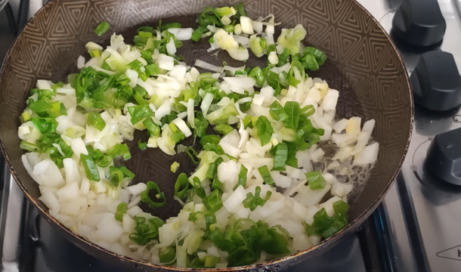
[request] Give your best guess for how wide the sliced green onion located at (146, 230) is. (in cm) Roughly is fine. Tell me briefly.
[reply] Somewhere near 2 cm.
[request] How long is the diced onion piece located at (208, 66) at its longest point (cm)? Roughly is fine. Tell me briefly.
[reply] About 2 cm.
[request] how far is the sliced green onion located at (146, 230) from the diced onion piece located at (208, 66) in real life
(in cm) Roughly is fine. Tell me briefly.
[reply] Looks like 15 cm.
